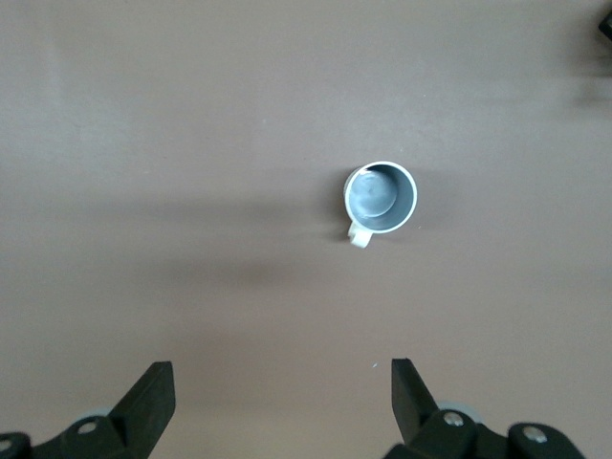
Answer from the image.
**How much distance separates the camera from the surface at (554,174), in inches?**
About 19.8 in

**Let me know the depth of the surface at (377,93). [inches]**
About 19.6 in

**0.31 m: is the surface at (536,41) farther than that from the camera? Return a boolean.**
True

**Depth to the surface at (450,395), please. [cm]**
About 57.3 cm

